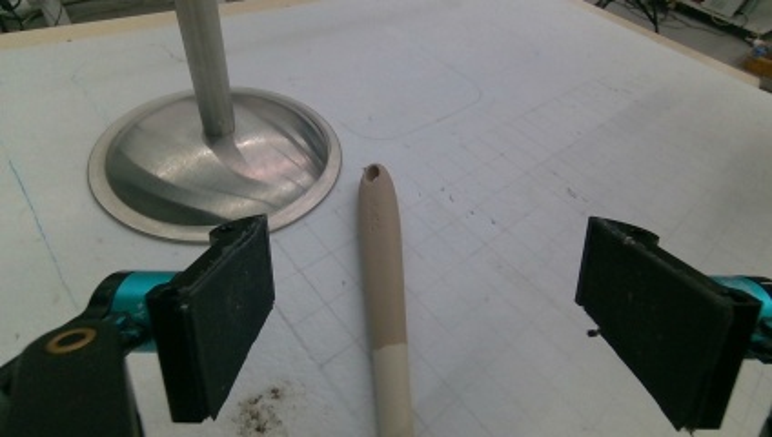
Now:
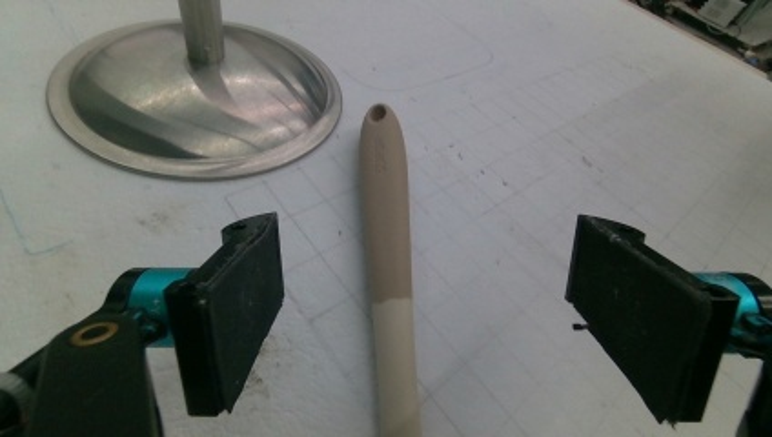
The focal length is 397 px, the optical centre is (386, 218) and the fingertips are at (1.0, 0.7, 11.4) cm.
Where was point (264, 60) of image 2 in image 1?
[270, 121]
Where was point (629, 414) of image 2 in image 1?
[608, 435]
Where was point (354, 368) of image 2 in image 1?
[359, 407]
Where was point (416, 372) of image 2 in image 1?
[413, 409]
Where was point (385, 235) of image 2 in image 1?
[382, 285]
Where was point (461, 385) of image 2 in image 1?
[454, 416]
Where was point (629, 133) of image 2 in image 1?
[613, 160]
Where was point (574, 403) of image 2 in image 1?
[557, 428]
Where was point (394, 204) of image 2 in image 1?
[389, 256]
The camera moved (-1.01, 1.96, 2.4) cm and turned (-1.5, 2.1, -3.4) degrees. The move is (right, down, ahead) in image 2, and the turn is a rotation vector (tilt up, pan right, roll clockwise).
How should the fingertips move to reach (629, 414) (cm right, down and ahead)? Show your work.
Same point in image 1: (608, 435)
Lens distortion: small
Corrected for the turn = (608, 435) rotated by (1.5, -2.1, 3.4) degrees = (574, 430)
Parallax in x = 574 - 629 = -55 px
Pixels from centre = 574 - 386 = 188 px
Depth = (focal length * move right - pixels from centre * move ahead) / parallax = (397 * (-1.01) - 188 * 2.4) / (-55) = (-400.97 - 451.2) / (-55) = -852.17 / (-55) = 15.5 cm
Right of the camera = (x - centre x) * depth / focal length = (629 - 386) * 15.5 / 397 = 9.5 cm
Down from the camera = (y - centre y) * depth / focal length = (414 - 218) * 15.5 / 397 = 7.7 cm
Offset = (right, down, depth) - fingertips = (9.5, 7.7, 15.5) - (1.0, 0.7, 11.4) = (8.5, 7.0, 4.1) cm
If I closed now, would that point be between the fingertips? no
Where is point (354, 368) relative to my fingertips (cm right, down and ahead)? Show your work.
Same point in image 1: (359, 407)
Lens distortion: small
Corrected for the turn = (359, 407) rotated by (1.5, -2.1, 3.4) degrees = (334, 393)
Parallax in y = 393 - 368 = 25 px
Pixels from centre = 393 - 218 = 175 px
Depth = (focal length * move down - pixels from centre * move ahead) / parallax = (397 * 1.96 - 175 * 2.4) / 25 = (778.12 - 420) / 25 = 358.12 / 25 = 14.3 cm
Right of the camera = (x - centre x) * depth / focal length = (354 - 386) * 14.3 / 397 = -1.2 cm
Down from the camera = (y - centre y) * depth / focal length = (368 - 218) * 14.3 / 397 = 5.4 cm
Offset = (right, down, depth) - fingertips = (-1.2, 5.4, 14.3) - (1.0, 0.7, 11.4) = (-2.2, 4.7, 2.9) cm
If I closed now, would that point be between the fingertips? no
